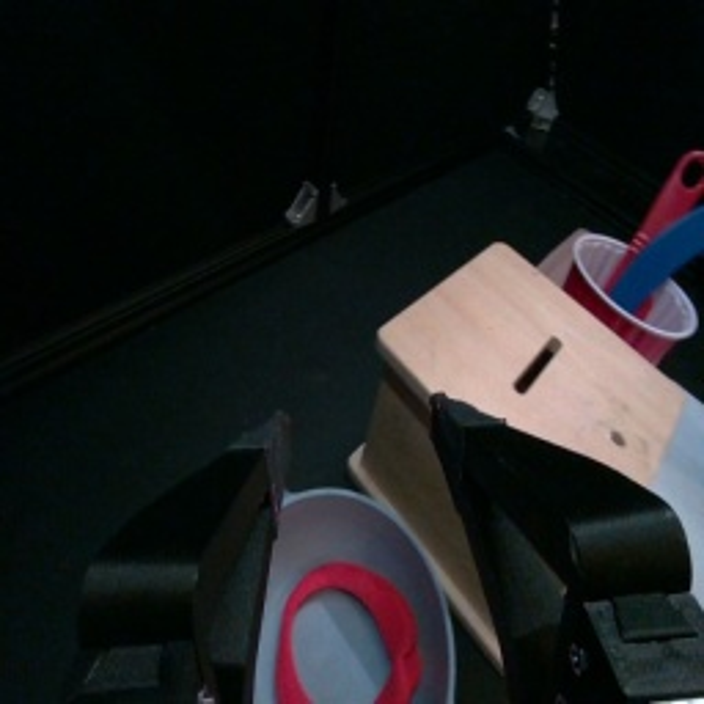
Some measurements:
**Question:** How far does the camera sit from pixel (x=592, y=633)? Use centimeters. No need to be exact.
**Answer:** 7 centimeters.

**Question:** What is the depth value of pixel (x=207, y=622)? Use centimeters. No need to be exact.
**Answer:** 8 centimeters.

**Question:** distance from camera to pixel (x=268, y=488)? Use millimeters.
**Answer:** 119 millimeters.

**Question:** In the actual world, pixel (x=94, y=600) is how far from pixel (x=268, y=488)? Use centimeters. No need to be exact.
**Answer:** 5 centimeters.

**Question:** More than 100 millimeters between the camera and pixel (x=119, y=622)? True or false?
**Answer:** False.

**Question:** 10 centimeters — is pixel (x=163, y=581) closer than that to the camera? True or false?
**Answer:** True.

